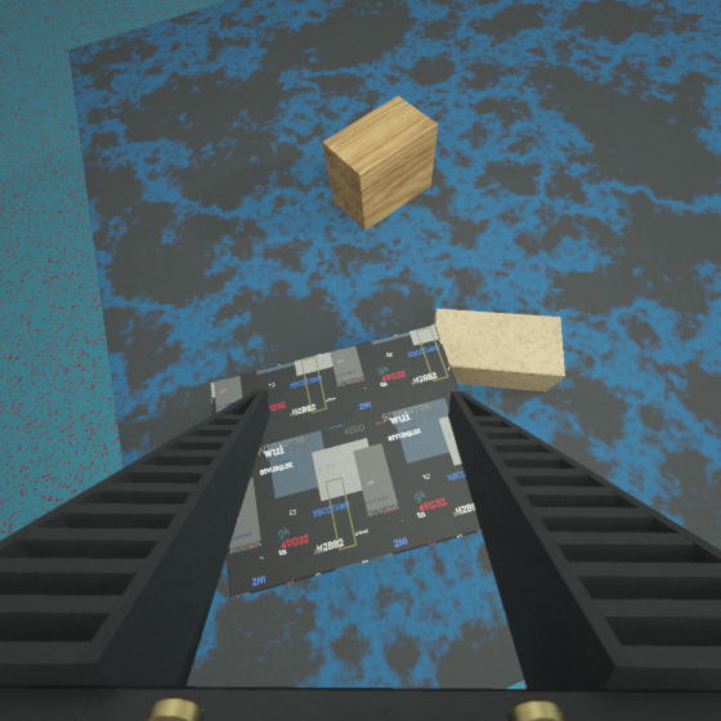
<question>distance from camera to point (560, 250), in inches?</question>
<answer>12.4</answer>
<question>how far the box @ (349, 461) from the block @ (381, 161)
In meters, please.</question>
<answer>0.231</answer>
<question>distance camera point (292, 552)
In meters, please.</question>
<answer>0.159</answer>
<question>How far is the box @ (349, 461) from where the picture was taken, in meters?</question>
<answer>0.171</answer>
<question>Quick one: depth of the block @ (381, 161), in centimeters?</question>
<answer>28.8</answer>
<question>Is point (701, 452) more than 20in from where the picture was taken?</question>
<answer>No.</answer>
